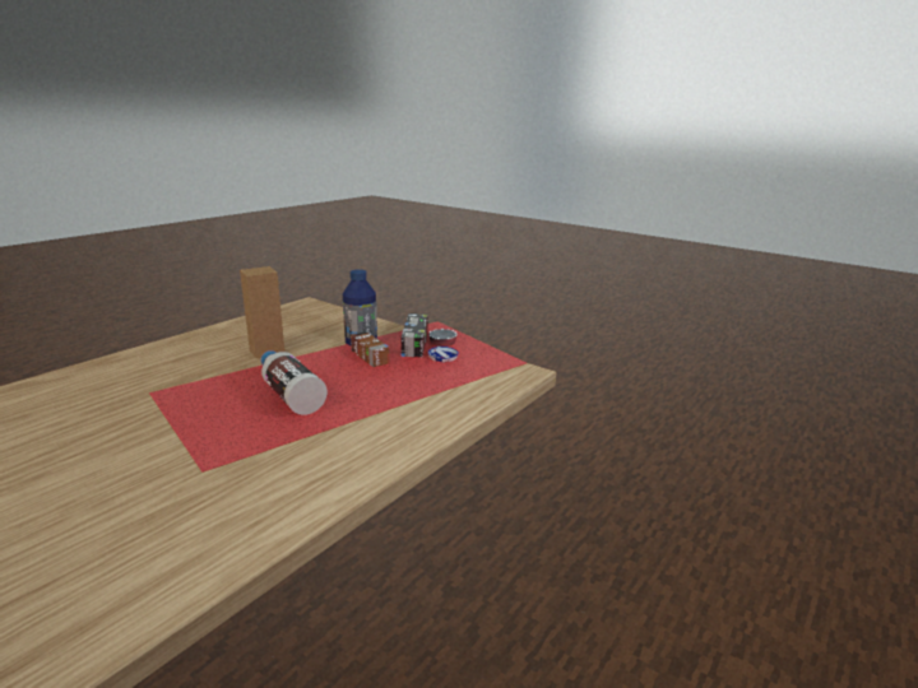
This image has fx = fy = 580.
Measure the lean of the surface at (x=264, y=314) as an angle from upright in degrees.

0 deg

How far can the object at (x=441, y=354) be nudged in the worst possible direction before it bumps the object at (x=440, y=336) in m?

0.020 metres

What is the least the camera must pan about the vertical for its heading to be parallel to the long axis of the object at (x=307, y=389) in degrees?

37 deg

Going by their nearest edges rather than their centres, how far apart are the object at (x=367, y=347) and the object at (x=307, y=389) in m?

0.126 metres

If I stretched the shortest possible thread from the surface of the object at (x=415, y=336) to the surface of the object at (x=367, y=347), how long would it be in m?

0.033 metres

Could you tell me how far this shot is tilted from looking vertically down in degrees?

68 deg

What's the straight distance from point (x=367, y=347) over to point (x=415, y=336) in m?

0.087 metres

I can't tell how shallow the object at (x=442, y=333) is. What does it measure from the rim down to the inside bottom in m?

0.012 metres

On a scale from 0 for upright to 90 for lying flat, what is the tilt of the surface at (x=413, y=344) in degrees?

0 deg

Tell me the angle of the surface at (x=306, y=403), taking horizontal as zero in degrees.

90 deg

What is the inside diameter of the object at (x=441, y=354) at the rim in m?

0.051 metres

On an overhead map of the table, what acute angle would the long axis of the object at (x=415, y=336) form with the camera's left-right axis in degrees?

88 deg

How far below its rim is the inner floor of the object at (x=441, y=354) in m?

0.007 metres

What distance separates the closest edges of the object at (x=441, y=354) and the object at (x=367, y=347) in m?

0.072 metres

